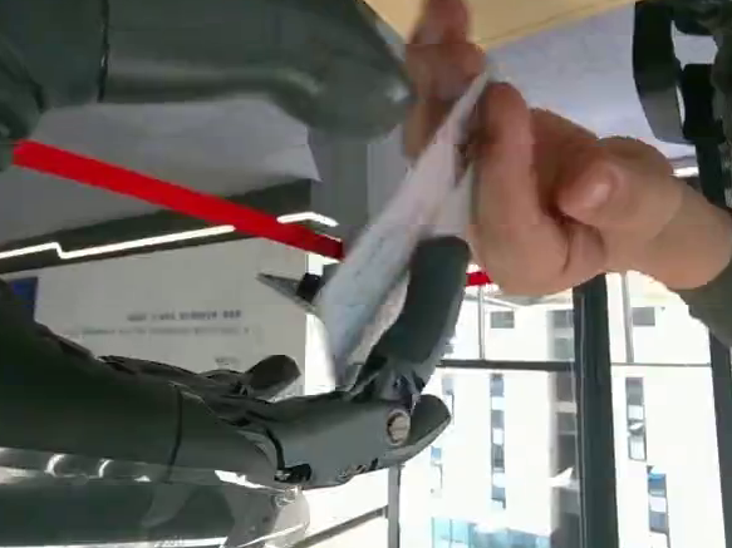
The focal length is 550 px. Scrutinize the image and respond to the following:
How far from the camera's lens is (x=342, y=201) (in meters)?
1.30

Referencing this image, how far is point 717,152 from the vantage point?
1022 millimetres

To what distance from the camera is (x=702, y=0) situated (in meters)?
0.74

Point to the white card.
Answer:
(393,246)

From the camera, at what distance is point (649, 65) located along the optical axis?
823 millimetres

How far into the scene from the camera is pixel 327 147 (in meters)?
1.36
